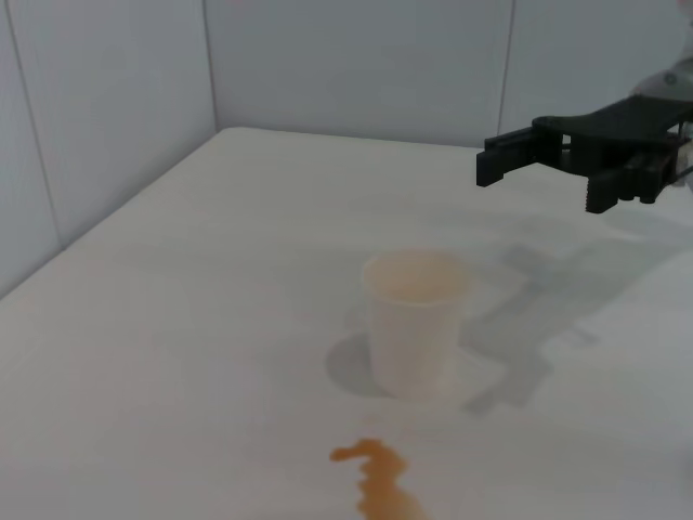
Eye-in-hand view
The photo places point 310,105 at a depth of ninety centimetres.
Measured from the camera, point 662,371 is forty-seven centimetres away.
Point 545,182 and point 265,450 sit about fifty-two centimetres from each other.
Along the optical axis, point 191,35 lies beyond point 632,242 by eighteen centimetres.
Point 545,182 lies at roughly seventy-seven centimetres from the camera.
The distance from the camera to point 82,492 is thirty-six centimetres.
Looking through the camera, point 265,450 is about thirty-nine centimetres away.
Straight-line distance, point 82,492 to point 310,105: sixty-four centimetres.
